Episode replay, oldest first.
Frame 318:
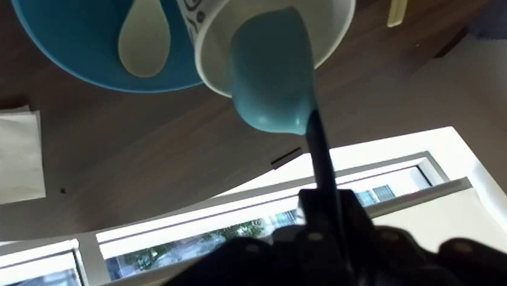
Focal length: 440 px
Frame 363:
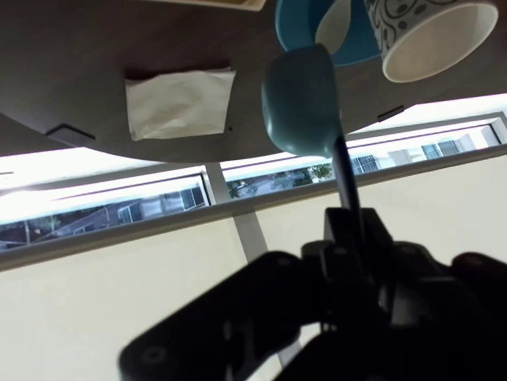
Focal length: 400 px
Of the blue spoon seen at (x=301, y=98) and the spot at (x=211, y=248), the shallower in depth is the blue spoon seen at (x=301, y=98).
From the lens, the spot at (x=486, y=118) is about 1551 millimeters away.
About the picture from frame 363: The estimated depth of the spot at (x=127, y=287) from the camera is 885 millimeters.
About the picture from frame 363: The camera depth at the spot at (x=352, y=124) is 712 millimeters.
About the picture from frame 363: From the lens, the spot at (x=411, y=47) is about 311 millimeters away.
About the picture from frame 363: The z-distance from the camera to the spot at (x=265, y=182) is 1209 millimeters.
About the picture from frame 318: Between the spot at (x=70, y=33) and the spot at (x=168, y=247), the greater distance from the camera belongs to the spot at (x=168, y=247).
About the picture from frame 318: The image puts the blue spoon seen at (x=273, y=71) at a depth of 173 millimeters.
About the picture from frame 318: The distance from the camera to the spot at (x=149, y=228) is 1033 millimeters.
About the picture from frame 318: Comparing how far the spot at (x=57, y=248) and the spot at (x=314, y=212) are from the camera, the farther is the spot at (x=57, y=248).
